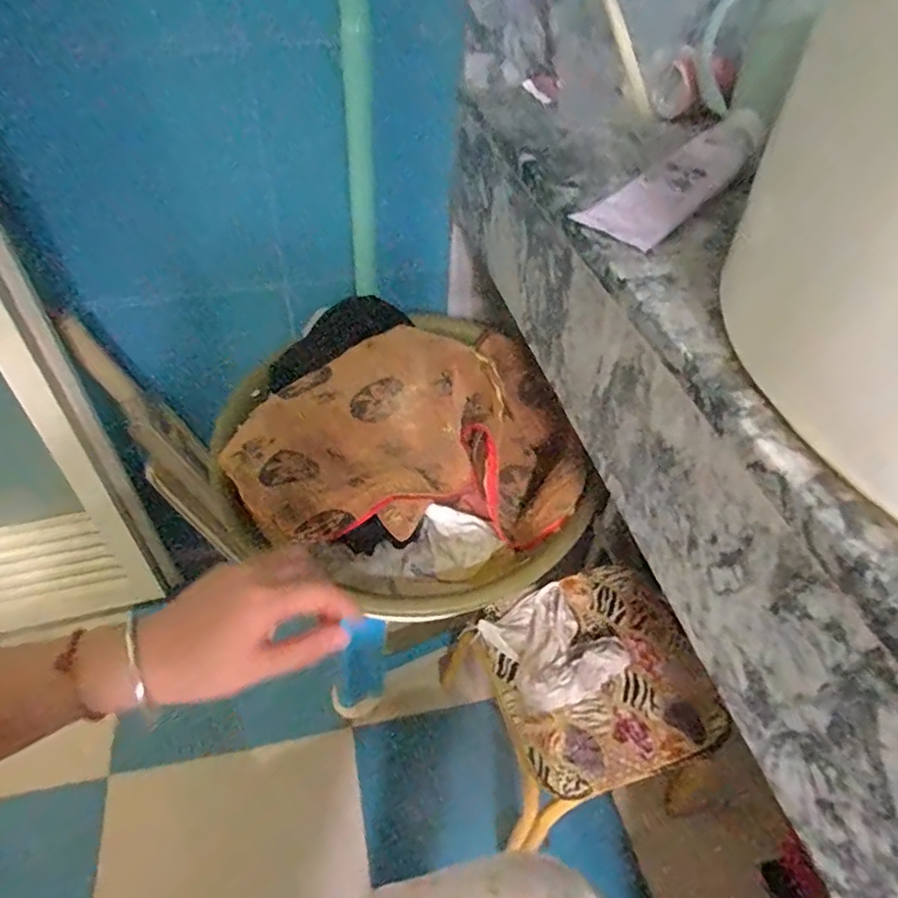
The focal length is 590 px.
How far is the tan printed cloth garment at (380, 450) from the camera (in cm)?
58.3
